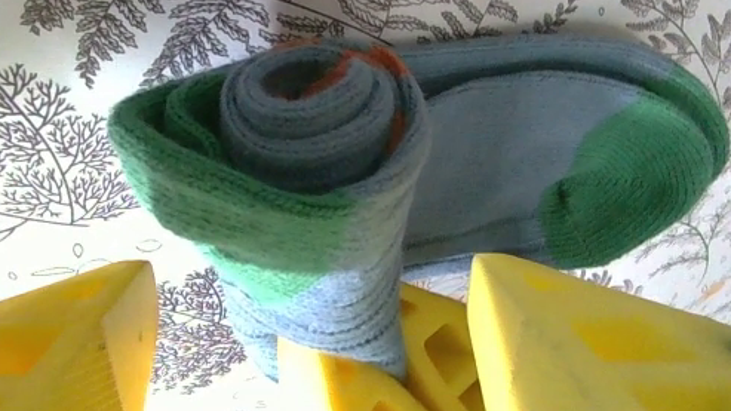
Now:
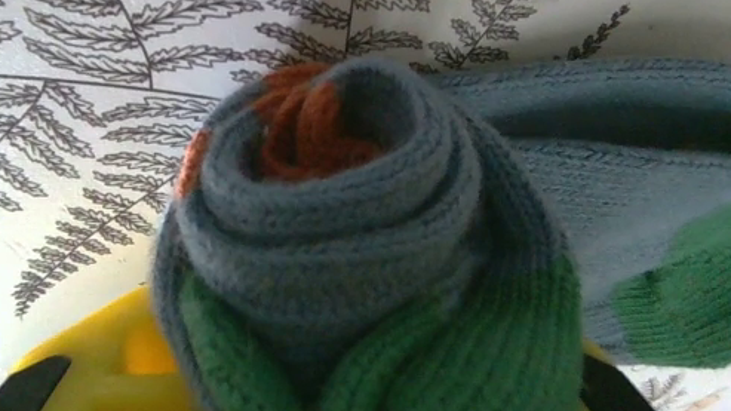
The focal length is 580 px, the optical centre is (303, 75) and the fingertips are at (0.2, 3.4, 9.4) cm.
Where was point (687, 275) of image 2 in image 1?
[585, 194]
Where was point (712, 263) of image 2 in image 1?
[600, 185]
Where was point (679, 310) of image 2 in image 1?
[580, 221]
